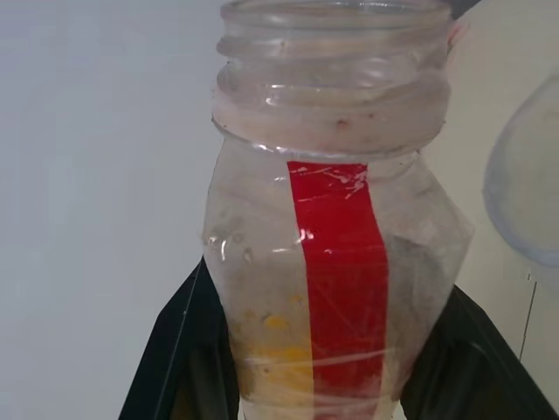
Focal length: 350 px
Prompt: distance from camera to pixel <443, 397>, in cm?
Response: 6.5

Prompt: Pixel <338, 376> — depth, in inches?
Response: 2.6

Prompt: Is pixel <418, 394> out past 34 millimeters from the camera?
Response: yes

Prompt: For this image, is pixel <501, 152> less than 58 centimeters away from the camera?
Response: yes

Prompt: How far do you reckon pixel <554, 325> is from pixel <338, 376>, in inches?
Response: 8.2

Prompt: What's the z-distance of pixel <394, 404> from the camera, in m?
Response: 0.073

